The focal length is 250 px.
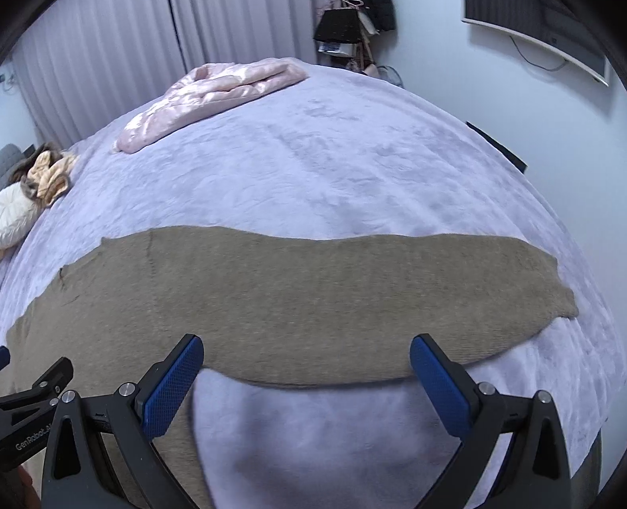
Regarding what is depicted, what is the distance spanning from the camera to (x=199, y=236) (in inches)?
9.48

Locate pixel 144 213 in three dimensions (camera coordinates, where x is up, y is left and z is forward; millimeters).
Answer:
(62, 241, 289)

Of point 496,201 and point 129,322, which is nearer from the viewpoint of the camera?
point 129,322

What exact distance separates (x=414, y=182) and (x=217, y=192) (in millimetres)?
240

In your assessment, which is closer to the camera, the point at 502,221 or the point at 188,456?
the point at 188,456

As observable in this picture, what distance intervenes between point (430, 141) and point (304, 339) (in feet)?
1.14

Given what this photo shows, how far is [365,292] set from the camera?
183 millimetres

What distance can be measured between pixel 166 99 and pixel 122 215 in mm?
596

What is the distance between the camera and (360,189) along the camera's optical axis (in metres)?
0.26

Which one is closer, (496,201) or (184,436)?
(184,436)

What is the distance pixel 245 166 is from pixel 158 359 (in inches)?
10.61

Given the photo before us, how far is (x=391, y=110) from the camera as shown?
395 mm

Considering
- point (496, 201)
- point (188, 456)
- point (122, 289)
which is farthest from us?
point (496, 201)

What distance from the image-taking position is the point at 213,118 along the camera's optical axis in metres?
0.49

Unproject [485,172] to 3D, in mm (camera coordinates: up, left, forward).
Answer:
(123, -252, 281)

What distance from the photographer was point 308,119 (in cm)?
38.3

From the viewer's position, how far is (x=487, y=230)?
7.94 inches

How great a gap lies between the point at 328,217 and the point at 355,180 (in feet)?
0.20

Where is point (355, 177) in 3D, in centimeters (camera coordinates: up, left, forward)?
(8.8, -4.8, 26.7)

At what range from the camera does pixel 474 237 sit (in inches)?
7.62

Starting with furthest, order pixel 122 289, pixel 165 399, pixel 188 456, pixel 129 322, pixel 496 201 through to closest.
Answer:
pixel 496 201, pixel 122 289, pixel 129 322, pixel 188 456, pixel 165 399

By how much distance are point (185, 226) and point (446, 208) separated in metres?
0.29

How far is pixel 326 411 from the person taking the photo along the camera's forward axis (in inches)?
5.28
